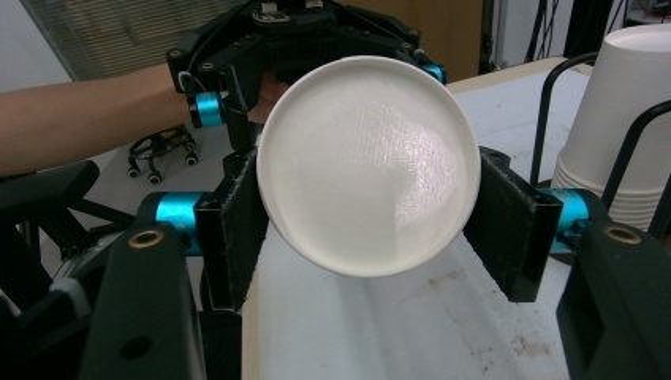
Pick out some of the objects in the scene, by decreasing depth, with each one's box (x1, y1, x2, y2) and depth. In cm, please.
black office chair: [0, 160, 135, 310], 40.2 cm
stack of paper cups: [552, 24, 671, 230], 19.6 cm
black metal wire rack: [530, 52, 671, 241], 18.4 cm

